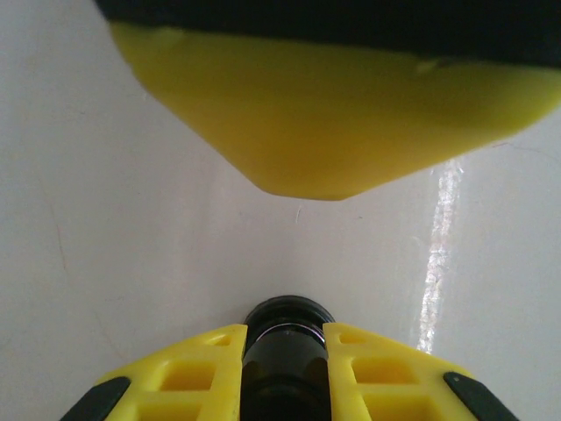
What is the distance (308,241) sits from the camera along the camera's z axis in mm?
126

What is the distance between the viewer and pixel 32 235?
12.6 cm

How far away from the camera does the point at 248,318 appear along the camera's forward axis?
123 millimetres

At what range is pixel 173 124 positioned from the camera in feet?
0.408

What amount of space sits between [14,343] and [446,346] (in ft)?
0.526

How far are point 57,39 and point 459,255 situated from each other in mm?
166

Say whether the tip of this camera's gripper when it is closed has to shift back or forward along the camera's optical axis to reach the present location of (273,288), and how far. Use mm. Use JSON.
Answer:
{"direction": "forward", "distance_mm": 33}

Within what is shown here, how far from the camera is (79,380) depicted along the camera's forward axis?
0.127 meters

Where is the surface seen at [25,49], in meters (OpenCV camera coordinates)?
(-0.092, -0.058, 0.124)

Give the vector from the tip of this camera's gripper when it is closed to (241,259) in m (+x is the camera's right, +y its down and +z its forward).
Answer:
(-0.016, -0.017, 0.032)

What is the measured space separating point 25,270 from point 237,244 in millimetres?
79

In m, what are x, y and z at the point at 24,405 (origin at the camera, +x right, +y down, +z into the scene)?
(-0.096, 0.073, 0.127)

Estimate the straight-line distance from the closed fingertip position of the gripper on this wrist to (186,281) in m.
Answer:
0.050

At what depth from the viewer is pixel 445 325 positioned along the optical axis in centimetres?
12.6

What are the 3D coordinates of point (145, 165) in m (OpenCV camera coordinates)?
(-0.049, -0.016, 0.125)

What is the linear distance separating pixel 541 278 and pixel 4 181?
0.658 ft

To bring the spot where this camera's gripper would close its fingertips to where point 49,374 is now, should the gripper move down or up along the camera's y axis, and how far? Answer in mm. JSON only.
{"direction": "down", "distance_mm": 27}

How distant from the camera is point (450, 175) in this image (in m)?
0.125

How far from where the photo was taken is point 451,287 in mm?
126

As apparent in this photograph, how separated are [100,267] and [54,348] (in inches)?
1.38

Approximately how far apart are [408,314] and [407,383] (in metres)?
0.067

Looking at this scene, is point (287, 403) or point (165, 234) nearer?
point (287, 403)

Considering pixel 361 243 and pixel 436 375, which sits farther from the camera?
pixel 361 243

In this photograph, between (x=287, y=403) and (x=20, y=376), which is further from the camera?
(x=20, y=376)

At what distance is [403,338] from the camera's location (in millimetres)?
127
